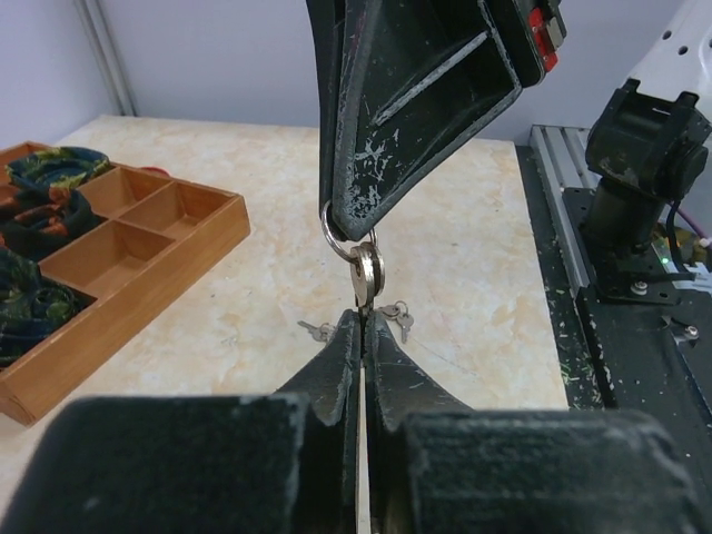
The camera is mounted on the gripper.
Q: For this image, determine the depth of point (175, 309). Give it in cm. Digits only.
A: 38.8
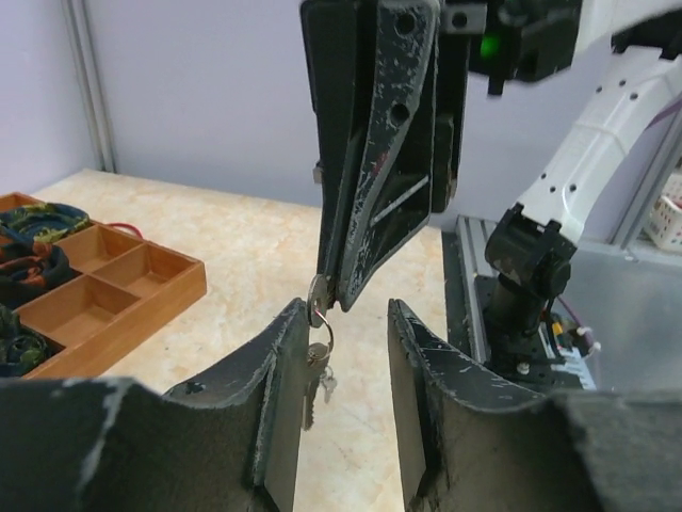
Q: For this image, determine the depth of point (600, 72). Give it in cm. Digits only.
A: 63.8
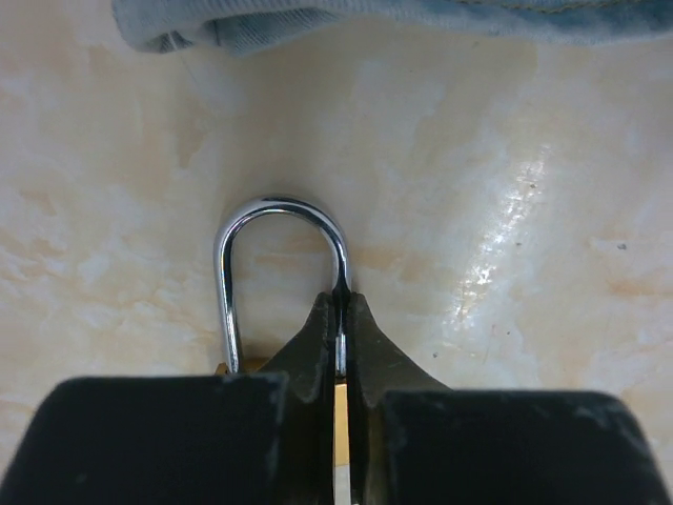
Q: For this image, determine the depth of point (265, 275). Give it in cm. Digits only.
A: 14.6
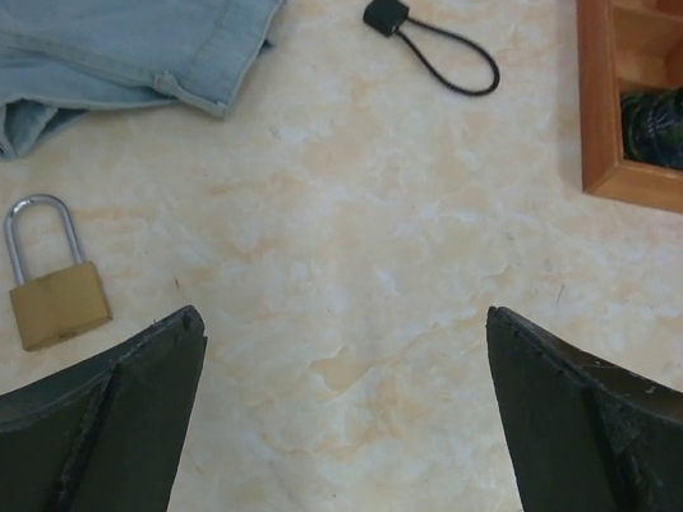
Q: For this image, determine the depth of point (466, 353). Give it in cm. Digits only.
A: 36.7
